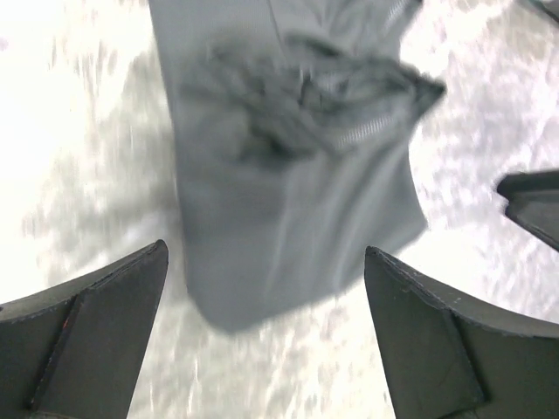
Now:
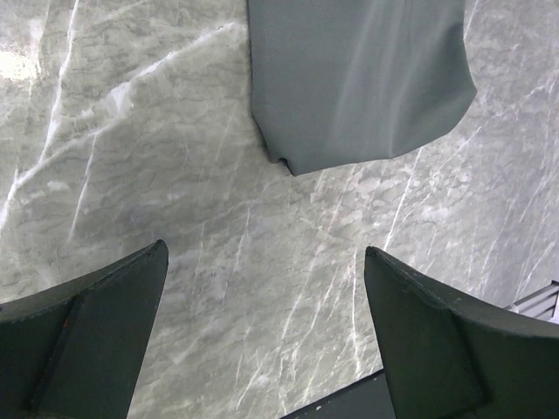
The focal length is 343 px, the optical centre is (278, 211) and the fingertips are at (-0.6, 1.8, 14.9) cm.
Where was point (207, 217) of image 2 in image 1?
[154, 378]
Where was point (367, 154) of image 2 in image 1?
[309, 295]
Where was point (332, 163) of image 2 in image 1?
[272, 310]
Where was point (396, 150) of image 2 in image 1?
[345, 281]
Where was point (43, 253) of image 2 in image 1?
out of view
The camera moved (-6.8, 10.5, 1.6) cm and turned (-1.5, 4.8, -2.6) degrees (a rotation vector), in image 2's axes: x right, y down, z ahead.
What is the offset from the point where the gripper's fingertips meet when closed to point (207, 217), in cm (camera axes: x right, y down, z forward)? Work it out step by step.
Match in image 1: (154, 378)
Lens distortion: small
With the camera's turn undone = (154, 378) rotated by (1.5, -4.8, 2.6) degrees = (115, 366)
Shift in y = 366 - 217 = 149 px
Pixels from centre = 366 - 211 = 155 px
Depth = (focal length * move down - pixels from centre * move ahead) / shift = (343 * 10.5 - 155 * 1.6) / 149 = (3601.5 - 248) / 149 = 3353.5 / 149 = 22.5 cm
Right of the camera = (x - centre x) * depth / focal length = (207 - 278) * 22.5 / 343 = -4.7 cm
Down from the camera = (y - centre y) * depth / focal length = (217 - 211) * 22.5 / 343 = 0.4 cm
From the fingertips = (right, down, depth) - fingertips = (-4.7, 0.4, 22.5) - (-0.6, 1.8, 14.9) = (-4.1, -1.4, 7.6) cm
Between the fingers? no
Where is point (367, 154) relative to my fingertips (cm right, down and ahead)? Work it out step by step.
Match in image 1: (309, 295)
Lens distortion: small
With the camera's turn undone = (309, 295) rotated by (1.5, -4.8, 2.6) degrees = (276, 286)
Shift in y = 286 - 154 = 132 px
Pixels from centre = 286 - 211 = 75 px
Depth = (focal length * move down - pixels from centre * move ahead) / shift = (343 * 10.5 - 75 * 1.6) / 132 = (3601.5 - 120) / 132 = 3481.5 / 132 = 26.4 cm
Right of the camera = (x - centre x) * depth / focal length = (367 - 278) * 26.4 / 343 = 6.9 cm
Down from the camera = (y - centre y) * depth / focal length = (154 - 211) * 26.4 / 343 = -4.4 cm
From the fingertips = (right, down, depth) - fingertips = (6.9, -4.4, 26.4) - (-0.6, 1.8, 14.9) = (7.5, -6.2, 11.5) cm
Between the fingers? no
